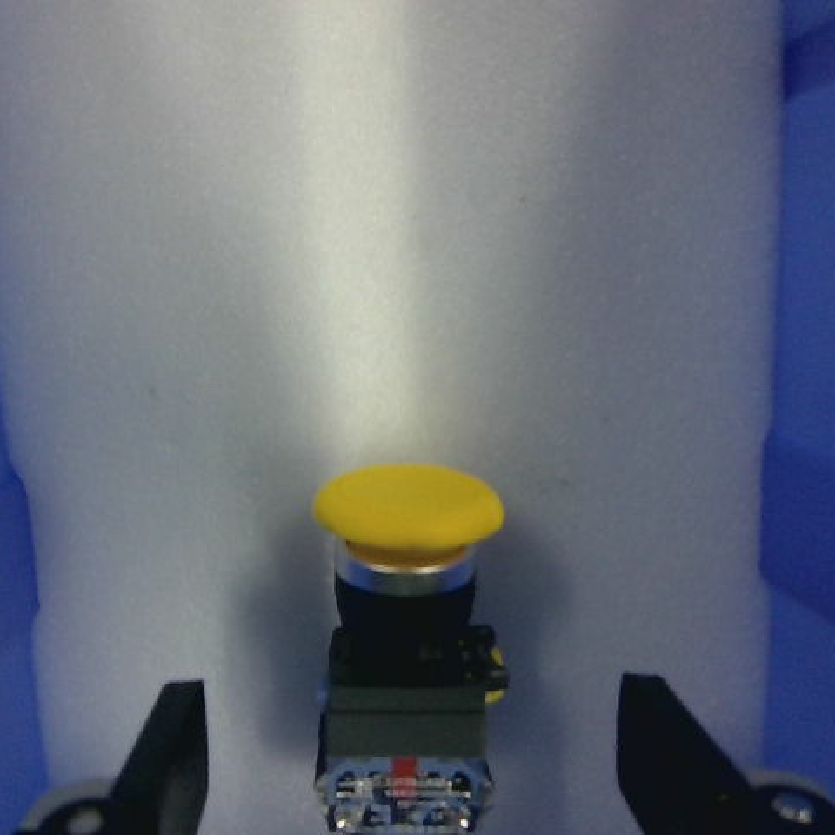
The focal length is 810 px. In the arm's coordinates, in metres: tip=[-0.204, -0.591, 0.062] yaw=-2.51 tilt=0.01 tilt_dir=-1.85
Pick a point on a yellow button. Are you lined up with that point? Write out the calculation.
Yellow button: pixel (425, 508)
Where the gripper would land: (409, 711)
Gap right in the image ≈ 0.004 m
Gap up in the image ≈ 0.039 m
Image right, in the arm's axes = (cos(yaw), sin(yaw)) = (cos(-2.51), sin(-2.51)) = (-0.807, -0.590)
Image up, in the arm's axes = (-sin(yaw), cos(yaw)) = (0.590, -0.807)
Move = gap right × image right + gap up × image up = 0.004 × (-0.807, -0.590) + 0.039 × (0.590, -0.807) = (0.020, -0.034) m
Goal = tip + move = (-0.204, -0.591) + (0.020, -0.034) = (-0.184, -0.625) m
Distance to move = √(0.020² + (-0.034)²) = 0.039 m
Lined up (within 0.02 m)? 0.039 ≥ 0.02, so no
